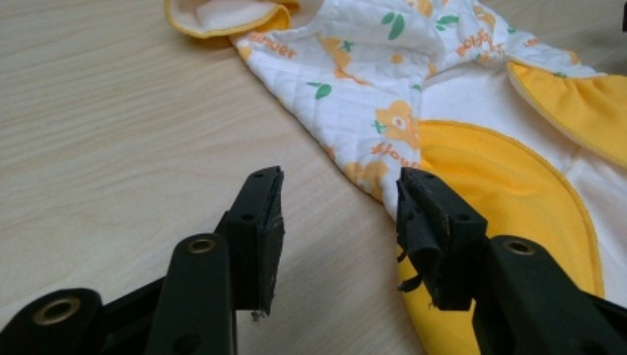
Find the distance between point (536, 164) and the camera. Measure in centimetres. Just the number.
16.4
Which of point (388, 159) and point (87, 40) is the camera farther from?
point (87, 40)
If I drew a straight line from point (493, 209) to point (388, 159), how long would it be, in centimetres? Just the number.
4.8
How far from the camera would you say point (190, 197) is, in centimetres? Just the number.
13.6
What depth does the camera see point (339, 56) at, in centimetres? Just the number.
18.2
Is point (224, 31) in front of point (493, 209), as seen from the camera?
Nope.
